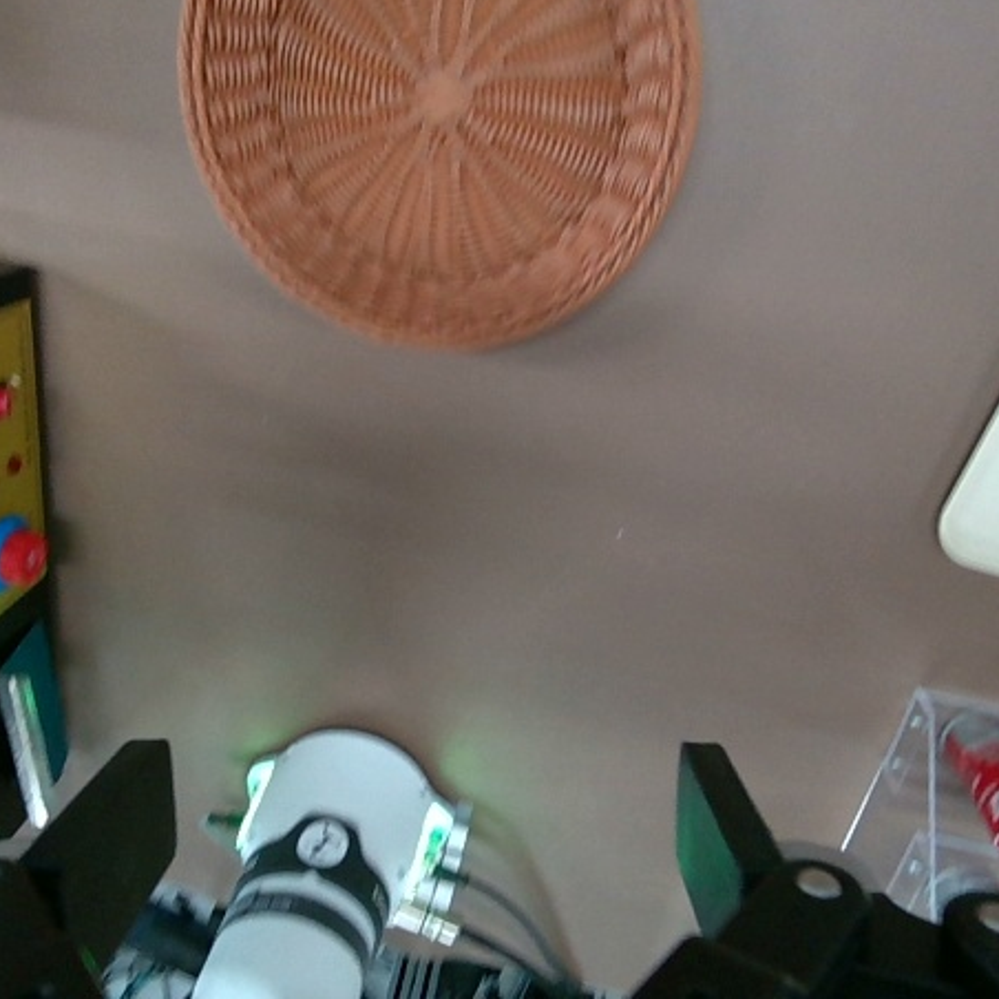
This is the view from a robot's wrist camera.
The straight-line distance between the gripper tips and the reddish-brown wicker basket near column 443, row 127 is 44.9cm.
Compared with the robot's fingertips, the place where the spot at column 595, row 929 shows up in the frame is lower.
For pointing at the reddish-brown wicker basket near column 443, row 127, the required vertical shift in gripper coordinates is up.
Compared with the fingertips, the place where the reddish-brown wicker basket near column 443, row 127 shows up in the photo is higher.
